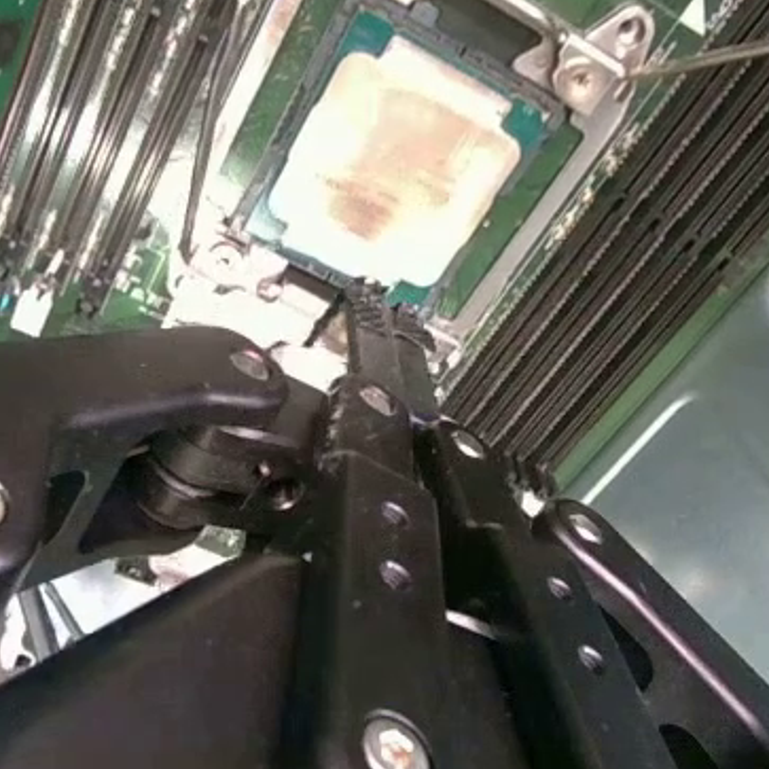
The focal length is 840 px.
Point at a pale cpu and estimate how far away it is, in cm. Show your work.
Location: (407, 140)
Endpoints: (342, 270), (451, 66)
Size in pixels = √((451 - 342)² + (270 - 66)²) = 231 px
Real size ≈ 4.8 cm
Depth = focal length · real size / size in pixels = 840 · 4.8 / 231 = 17.5 cm
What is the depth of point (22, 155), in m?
0.179
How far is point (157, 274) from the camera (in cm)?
19.9
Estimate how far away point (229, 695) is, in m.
0.067
